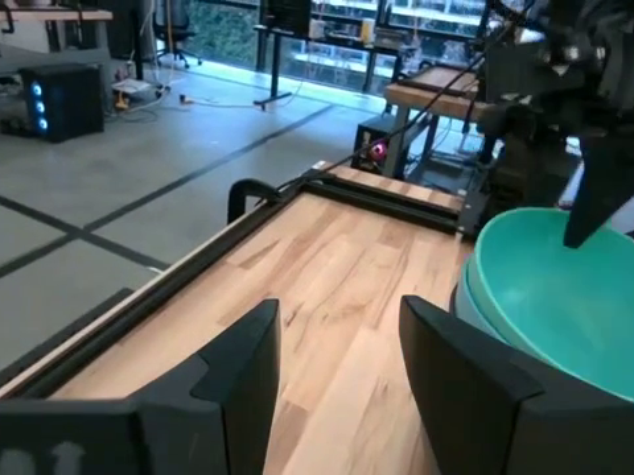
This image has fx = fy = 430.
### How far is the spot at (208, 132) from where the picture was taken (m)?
3.92 meters.

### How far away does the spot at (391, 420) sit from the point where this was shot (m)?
0.43 meters.

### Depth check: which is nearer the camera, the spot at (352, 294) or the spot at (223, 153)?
The spot at (352, 294).

